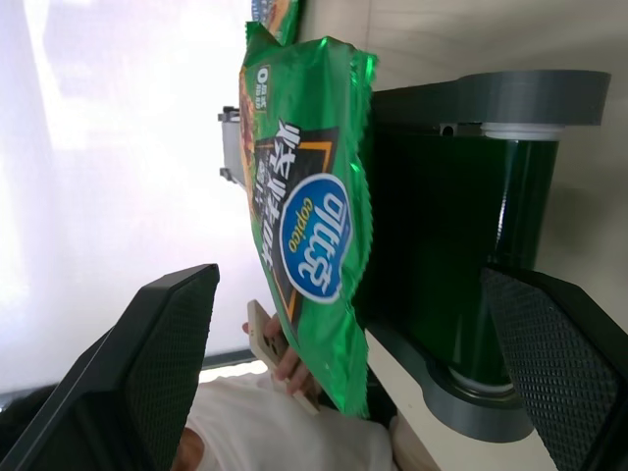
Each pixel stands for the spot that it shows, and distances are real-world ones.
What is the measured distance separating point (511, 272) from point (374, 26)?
0.921 ft

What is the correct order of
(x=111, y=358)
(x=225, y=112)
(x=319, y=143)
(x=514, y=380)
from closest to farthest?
(x=111, y=358), (x=514, y=380), (x=319, y=143), (x=225, y=112)

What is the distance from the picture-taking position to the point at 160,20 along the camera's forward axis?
2.630ft

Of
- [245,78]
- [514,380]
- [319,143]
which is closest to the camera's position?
[514,380]

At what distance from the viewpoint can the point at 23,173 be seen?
83.8 cm

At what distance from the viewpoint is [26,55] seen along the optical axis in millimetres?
780

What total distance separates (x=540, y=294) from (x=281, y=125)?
10.2 cm

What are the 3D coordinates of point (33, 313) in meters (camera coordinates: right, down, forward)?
(-0.677, 0.187, 0.928)

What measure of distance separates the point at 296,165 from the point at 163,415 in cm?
8.8

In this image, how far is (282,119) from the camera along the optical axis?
14.1 centimetres

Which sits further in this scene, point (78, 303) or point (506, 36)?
point (78, 303)

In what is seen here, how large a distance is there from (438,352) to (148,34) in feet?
2.993

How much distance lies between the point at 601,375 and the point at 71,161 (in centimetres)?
100.2

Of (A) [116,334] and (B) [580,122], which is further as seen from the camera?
(B) [580,122]

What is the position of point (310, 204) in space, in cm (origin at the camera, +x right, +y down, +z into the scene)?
(-0.1, -1.1, 13.4)

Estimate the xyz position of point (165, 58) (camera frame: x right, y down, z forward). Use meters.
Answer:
(-0.319, -0.385, 0.829)

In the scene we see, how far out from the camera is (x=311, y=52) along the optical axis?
11.8 cm

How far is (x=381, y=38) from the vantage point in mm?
300

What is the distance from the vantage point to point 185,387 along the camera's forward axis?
0.078m

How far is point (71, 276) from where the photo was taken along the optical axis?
924 mm

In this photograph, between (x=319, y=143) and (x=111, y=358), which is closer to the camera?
(x=111, y=358)

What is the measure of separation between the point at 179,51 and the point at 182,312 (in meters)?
0.897

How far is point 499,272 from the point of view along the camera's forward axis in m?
0.092
